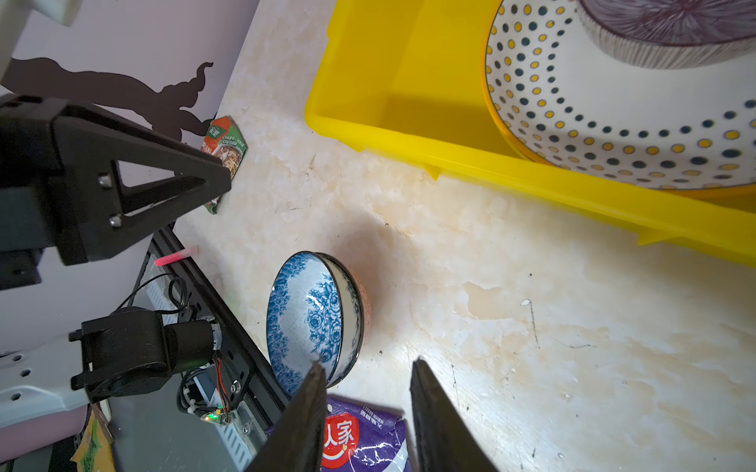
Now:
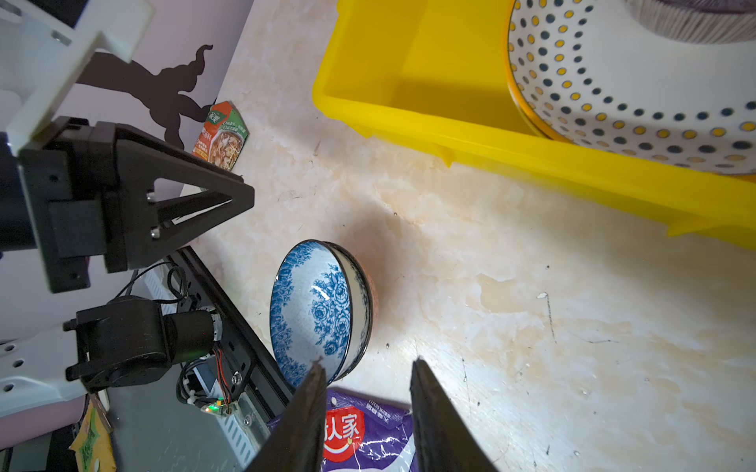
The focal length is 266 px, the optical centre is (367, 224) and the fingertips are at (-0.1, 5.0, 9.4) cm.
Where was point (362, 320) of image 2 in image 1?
[353, 329]
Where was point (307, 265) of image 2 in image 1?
[302, 275]
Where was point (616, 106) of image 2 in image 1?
[587, 124]
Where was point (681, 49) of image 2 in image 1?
[641, 74]
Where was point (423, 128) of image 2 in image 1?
[406, 147]
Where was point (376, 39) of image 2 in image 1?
[365, 60]
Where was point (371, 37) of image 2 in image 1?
[360, 59]
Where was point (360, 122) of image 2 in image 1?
[351, 139]
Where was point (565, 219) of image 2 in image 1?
[545, 228]
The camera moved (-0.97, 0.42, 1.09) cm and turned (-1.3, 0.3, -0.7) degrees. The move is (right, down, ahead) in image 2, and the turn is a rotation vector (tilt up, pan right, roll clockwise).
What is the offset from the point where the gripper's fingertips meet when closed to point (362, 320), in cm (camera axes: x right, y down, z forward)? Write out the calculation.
Match in image 1: (353, 329)
Lens distortion: small
Without the rotation = (353, 329) rotated by (1.3, -0.3, 0.7) degrees = (350, 322)
Shift in x = 350 - 362 = -12 px
Pixels from centre = 350 - 367 = -17 px
Depth = (focal length * move right - pixels from centre * move ahead) / shift = (266 * (-0.97) - (-17) * 1.09) / (-12) = (-258.02 - (-18.53)) / (-12) = -239.49 / (-12) = 20.0 cm
Right of the camera ≈ -0.3 cm
Down from the camera ≈ 6.8 cm
From the fingertips = (right, down, depth) - fingertips = (-0.3, 6.8, 20.0) - (-0.1, 5.0, 9.4) = (-0.2, 1.8, 10.6) cm
Between the fingers? no
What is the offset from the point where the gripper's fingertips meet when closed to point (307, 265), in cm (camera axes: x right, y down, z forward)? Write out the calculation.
Match in image 1: (302, 275)
Lens distortion: small
Without the rotation = (302, 275) rotated by (1.3, -0.3, 0.7) degrees = (300, 268)
Shift in x = 300 - 307 = -7 px, too small to triangulate
Depth ≈ 27.5 cm
Right of the camera ≈ -6.1 cm
Down from the camera ≈ 4.0 cm
From the fingertips = (right, down, depth) - fingertips = (-6.1, 4.0, 27.5) - (-0.1, 5.0, 9.4) = (-6.0, -1.0, 18.1) cm
Between the fingers? no
